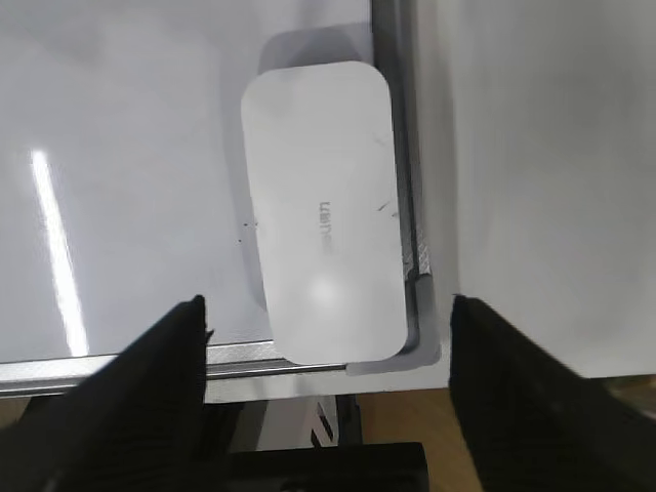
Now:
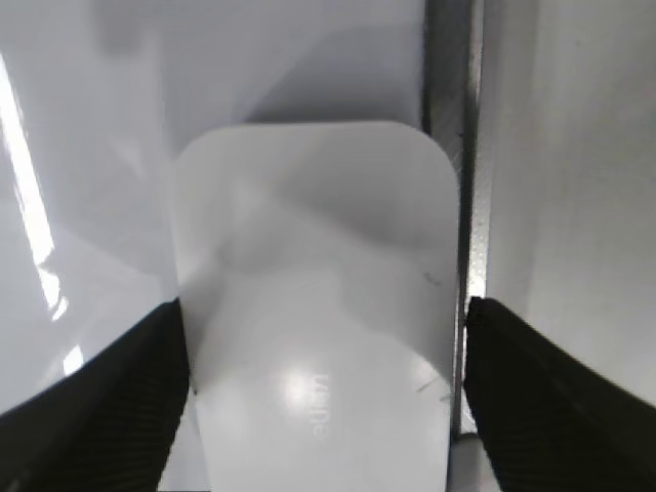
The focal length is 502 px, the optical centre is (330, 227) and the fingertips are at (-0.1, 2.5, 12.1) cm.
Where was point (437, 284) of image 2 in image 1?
[382, 145]
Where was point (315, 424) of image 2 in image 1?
[322, 235]
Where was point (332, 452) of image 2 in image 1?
[333, 256]
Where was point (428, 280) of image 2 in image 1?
[377, 142]
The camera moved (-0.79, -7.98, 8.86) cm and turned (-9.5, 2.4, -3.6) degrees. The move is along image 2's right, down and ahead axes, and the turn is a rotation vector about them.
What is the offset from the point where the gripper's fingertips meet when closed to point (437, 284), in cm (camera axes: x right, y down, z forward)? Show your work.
Match in image 1: (382, 145)
Lens distortion: small
Corrected for the turn = (382, 145) rotated by (9.5, -2.4, 3.6) degrees = (370, 60)
Shift in y = 60 - 284 = -224 px
Pixels from centre = 60 - 227 = -167 px
Depth = (focal length * move down - pixels from centre * move ahead) / shift = (502 * (-7.98) - (-167) * 8.86) / (-224) = (-4005.96 - (-1479.62)) / (-224) = -2526.34 / (-224) = 11.3 cm
Right of the camera = (x - centre x) * depth / focal length = (437 - 330) * 11.3 / 502 = 2.4 cm
Down from the camera = (y - centre y) * depth / focal length = (284 - 227) * 11.3 / 502 = 1.3 cm
From the fingertips = (right, down, depth) - fingertips = (2.4, 1.3, 11.3) - (-0.1, 2.5, 12.1) = (2.5, -1.2, -0.8) cm
Between the fingers? maybe
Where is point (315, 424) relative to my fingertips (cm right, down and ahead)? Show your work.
Match in image 1: (322, 235)
Lens distortion: small
Corrected for the turn = (322, 235) rotated by (9.5, -2.4, 3.6) degrees = (303, 150)
Shift in y = 150 - 424 = -274 px
Pixels from centre = 150 - 227 = -77 px
Depth = (focal length * move down - pixels from centre * move ahead) / shift = (502 * (-7.98) - (-77) * 8.86) / (-274) = (-4005.96 - (-682.22)) / (-274) = -3323.74 / (-274) = 12.1 cm
Right of the camera = (x - centre x) * depth / focal length = (315 - 330) * 12.1 / 502 = -0.4 cm
Down from the camera = (y - centre y) * depth / focal length = (424 - 227) * 12.1 / 502 = 4.7 cm
From the fingertips = (right, down, depth) - fingertips = (-0.4, 4.7, 12.1) - (-0.1, 2.5, 12.1) = (-0.3, 2.2, 0.0) cm
Between the fingers? no
